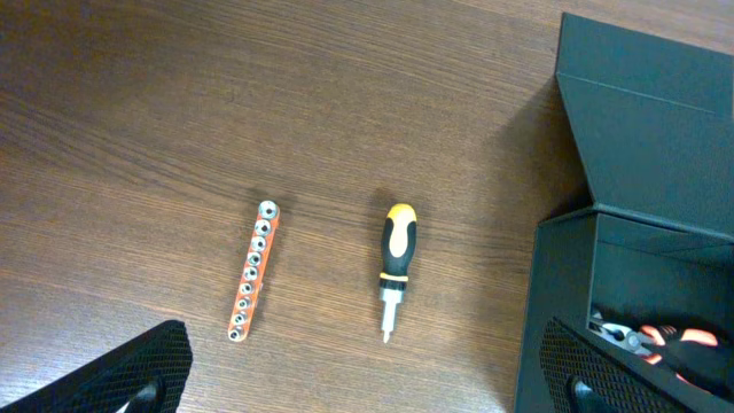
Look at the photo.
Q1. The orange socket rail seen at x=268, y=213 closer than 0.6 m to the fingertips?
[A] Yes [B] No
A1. A

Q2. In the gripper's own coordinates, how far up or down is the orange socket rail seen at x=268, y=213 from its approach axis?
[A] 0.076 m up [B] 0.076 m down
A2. B

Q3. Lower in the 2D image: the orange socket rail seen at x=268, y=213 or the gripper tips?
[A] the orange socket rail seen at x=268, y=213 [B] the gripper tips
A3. B

